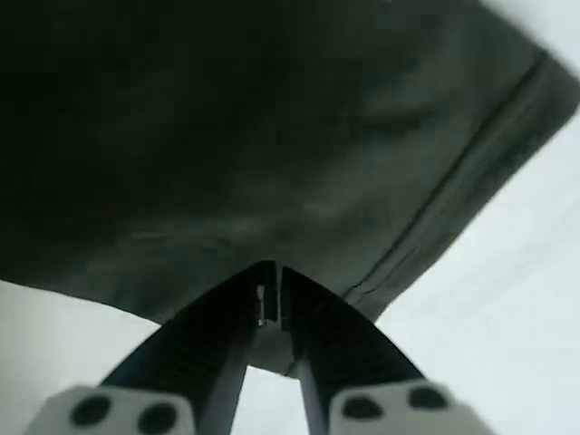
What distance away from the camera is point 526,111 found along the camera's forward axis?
14.1 cm

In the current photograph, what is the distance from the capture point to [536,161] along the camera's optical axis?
0.499ft

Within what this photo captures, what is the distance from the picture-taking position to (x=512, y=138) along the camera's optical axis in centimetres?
14.6

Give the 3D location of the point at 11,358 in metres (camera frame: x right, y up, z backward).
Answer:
(-0.148, -0.072, -0.210)

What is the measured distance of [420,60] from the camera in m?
0.135

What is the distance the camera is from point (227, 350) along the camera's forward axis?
9.4cm

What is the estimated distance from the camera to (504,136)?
0.478ft

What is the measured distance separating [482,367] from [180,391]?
0.167 metres

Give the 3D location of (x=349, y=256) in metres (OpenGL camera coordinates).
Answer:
(0.021, -0.016, -0.168)

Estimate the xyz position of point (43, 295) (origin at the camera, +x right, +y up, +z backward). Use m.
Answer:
(-0.118, -0.036, -0.190)

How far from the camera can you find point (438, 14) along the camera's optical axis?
0.129m

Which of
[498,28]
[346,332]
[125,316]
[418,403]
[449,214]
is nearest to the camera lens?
[418,403]

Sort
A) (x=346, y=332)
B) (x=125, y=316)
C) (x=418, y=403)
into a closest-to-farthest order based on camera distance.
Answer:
1. (x=418, y=403)
2. (x=346, y=332)
3. (x=125, y=316)

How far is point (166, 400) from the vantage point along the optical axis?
7.4 cm

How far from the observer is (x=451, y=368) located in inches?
7.87

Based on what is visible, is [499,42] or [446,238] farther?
[446,238]

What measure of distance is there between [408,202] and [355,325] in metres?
0.070

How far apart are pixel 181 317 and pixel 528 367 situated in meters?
0.174

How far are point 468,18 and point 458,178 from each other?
5.4 cm

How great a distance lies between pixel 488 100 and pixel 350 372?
0.348 feet

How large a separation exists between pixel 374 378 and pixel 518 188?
0.109 m

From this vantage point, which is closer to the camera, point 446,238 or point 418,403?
point 418,403

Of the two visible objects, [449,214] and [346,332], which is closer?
[346,332]
